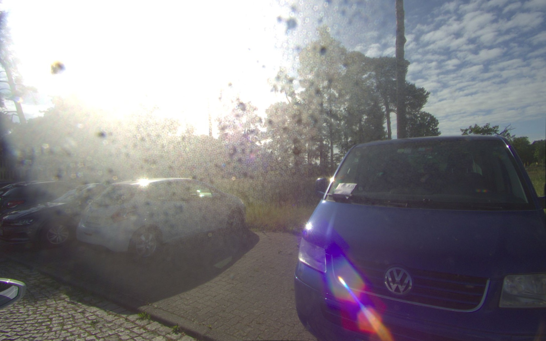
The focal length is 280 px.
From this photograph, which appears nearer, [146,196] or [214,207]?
[146,196]

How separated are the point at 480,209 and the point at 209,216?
5.39 meters

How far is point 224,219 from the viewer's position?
6911 millimetres

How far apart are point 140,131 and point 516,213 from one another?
3756 centimetres

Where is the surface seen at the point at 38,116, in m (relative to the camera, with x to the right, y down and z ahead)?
(-16.60, -4.01, 19.74)

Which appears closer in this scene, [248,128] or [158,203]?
[158,203]

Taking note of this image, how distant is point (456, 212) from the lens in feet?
6.65

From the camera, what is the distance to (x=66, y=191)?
25.5 feet

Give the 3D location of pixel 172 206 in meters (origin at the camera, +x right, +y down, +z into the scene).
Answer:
(-2.04, 0.60, 5.67)

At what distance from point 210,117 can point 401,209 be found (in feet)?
107

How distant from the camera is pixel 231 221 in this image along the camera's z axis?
23.8 ft

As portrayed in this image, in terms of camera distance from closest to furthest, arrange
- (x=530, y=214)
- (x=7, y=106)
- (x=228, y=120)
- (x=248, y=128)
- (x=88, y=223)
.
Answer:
(x=530, y=214) → (x=88, y=223) → (x=7, y=106) → (x=248, y=128) → (x=228, y=120)

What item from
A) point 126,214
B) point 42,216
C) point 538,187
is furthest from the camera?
point 42,216

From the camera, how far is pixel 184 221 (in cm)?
587

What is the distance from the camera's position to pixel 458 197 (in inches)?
91.5

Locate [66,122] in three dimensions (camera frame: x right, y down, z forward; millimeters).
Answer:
(-14940, -3671, 20115)

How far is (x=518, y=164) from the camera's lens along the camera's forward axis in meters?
2.38

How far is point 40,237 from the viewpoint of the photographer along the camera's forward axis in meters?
6.37

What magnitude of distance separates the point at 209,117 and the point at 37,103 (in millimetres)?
19678

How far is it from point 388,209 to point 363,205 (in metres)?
0.32

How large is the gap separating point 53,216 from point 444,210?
7.62 metres

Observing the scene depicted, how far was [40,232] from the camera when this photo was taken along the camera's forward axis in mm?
6220

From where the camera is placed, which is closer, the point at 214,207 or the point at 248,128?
the point at 214,207
